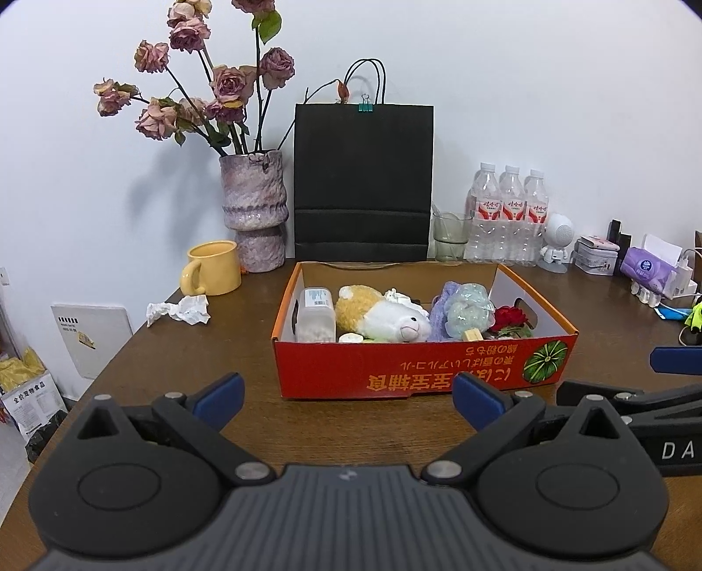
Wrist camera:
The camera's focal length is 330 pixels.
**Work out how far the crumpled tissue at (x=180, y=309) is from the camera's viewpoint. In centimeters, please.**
47.6 centimeters from the camera.

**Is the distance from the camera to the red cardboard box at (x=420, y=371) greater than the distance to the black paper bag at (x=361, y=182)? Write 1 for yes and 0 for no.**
0

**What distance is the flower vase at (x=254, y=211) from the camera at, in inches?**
22.9 inches.

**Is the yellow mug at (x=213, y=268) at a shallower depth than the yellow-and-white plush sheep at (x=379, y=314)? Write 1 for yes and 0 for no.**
0

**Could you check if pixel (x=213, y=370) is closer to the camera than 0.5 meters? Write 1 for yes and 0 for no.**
1

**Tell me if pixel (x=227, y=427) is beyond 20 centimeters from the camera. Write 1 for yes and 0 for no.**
1

